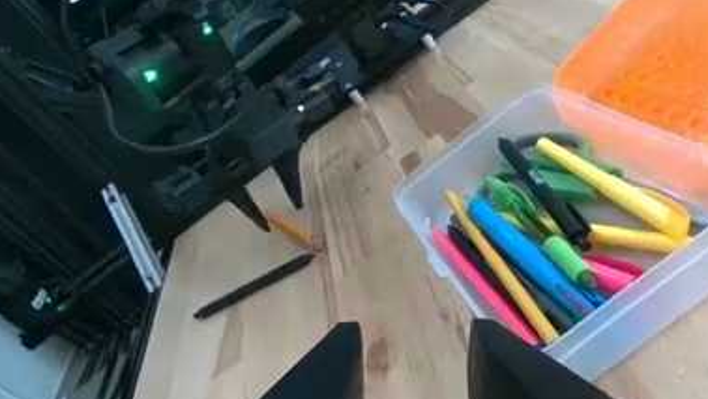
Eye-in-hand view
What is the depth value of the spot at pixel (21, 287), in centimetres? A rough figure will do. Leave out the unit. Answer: 85
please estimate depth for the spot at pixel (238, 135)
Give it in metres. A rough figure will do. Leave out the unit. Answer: 0.51
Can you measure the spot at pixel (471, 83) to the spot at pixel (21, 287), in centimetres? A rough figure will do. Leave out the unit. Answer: 68
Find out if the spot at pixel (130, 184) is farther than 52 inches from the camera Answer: no
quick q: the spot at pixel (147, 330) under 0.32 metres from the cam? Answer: no
